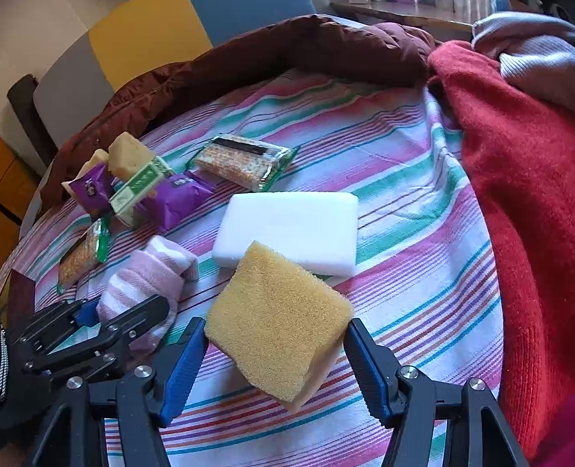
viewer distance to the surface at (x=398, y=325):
127 mm
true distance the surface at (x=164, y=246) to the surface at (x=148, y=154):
155 mm
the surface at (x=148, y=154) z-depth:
250 mm
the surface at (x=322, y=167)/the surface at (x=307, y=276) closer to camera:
the surface at (x=307, y=276)
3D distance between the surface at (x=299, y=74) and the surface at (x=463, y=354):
366 mm
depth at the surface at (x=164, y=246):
161 mm
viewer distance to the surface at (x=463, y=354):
101 mm
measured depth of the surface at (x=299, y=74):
306 mm
